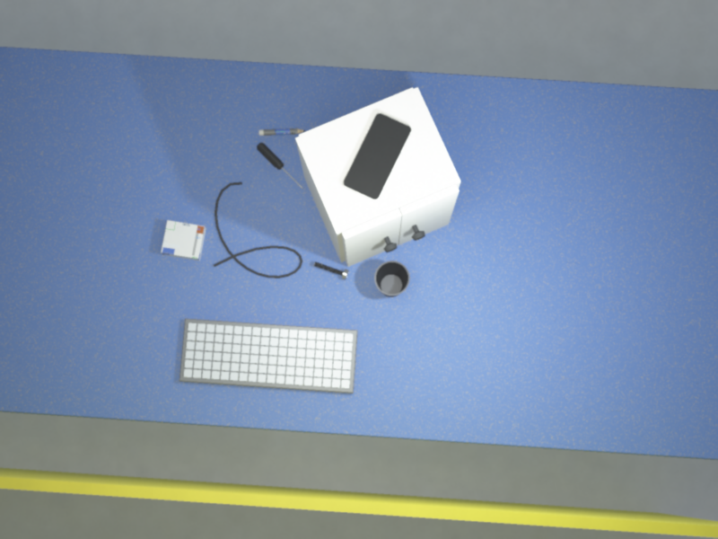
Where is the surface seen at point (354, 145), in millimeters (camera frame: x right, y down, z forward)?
(-9, -229, 2185)

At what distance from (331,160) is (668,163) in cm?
76.8

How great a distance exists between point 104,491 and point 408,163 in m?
0.813

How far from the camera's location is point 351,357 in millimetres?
2408

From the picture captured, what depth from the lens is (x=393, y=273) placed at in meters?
2.437

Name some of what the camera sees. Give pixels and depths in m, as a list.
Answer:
- keyboard [268, 356]: 2.411 m
- phone [377, 156]: 2.173 m

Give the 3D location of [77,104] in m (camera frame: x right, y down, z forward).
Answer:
(-0.604, -0.353, 2.520)

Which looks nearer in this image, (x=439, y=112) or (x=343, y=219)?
(x=343, y=219)

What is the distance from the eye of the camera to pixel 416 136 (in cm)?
218.7

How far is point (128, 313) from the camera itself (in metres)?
2.443

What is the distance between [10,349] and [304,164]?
73.9 cm

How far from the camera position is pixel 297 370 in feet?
7.881

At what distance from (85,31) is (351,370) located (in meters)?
1.393

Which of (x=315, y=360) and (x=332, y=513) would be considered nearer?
(x=315, y=360)

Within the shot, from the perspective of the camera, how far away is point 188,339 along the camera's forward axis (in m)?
2.415

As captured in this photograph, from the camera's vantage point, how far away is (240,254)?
8.058 ft

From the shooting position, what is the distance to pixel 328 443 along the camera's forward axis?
3.026 meters

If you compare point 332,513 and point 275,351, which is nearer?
point 275,351
